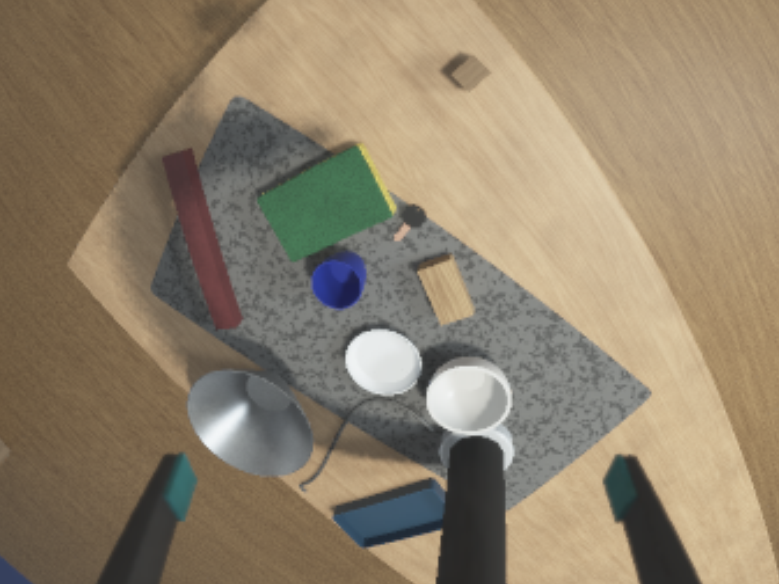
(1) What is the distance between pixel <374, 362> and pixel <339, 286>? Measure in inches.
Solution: About 3.9 inches
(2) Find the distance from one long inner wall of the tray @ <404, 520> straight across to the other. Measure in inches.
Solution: About 3.2 inches
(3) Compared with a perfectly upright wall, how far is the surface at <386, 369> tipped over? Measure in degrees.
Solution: About 89 deg
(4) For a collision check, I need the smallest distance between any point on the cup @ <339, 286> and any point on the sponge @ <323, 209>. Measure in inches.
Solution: About 0.4 inches
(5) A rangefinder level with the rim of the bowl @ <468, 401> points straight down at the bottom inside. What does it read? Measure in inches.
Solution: About 1.7 inches
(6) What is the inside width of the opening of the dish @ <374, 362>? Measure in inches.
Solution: About 3.2 inches
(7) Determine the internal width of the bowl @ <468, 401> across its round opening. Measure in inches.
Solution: About 3.2 inches
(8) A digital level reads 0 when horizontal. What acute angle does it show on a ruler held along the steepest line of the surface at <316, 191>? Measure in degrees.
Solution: About 0 deg
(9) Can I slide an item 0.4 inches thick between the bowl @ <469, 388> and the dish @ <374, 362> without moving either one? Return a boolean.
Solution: True
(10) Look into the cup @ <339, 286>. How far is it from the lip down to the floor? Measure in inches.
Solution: About 1.7 inches
